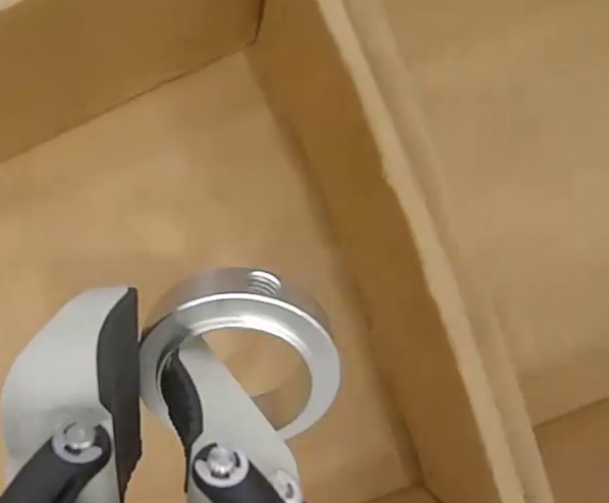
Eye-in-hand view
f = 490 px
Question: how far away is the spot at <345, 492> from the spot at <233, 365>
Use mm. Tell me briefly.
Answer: About 77 mm, straight-line.

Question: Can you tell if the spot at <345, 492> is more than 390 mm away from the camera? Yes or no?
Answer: No

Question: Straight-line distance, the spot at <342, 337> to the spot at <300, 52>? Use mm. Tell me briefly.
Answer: About 112 mm, straight-line.

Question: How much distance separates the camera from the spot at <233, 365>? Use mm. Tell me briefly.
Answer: Around 210 mm.

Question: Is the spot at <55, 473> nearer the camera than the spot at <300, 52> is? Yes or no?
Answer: Yes

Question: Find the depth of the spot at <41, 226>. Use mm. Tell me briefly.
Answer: 195 mm, roughly.

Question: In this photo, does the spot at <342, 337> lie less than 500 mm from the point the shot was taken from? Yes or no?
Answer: Yes

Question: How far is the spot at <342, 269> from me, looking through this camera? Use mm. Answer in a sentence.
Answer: The depth is 218 mm.

